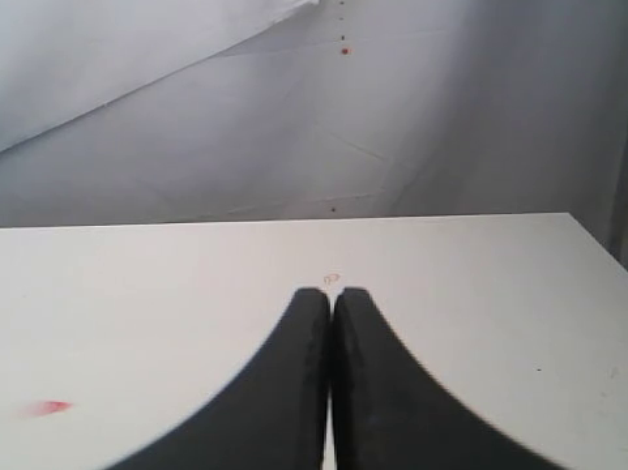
deeper of the surface at (34, 180) and the surface at (69, 248): the surface at (34, 180)
the surface at (282, 176) camera distance: 105.1 centimetres
distance camera to the surface at (517, 212): 110.9 centimetres
the surface at (563, 240) z distance from camera: 69.4 centimetres
the surface at (592, 182) vs the surface at (77, 17) farther: the surface at (592, 182)
estimated 3D distance, the surface at (69, 248) to the surface at (563, 240): 52.2 centimetres
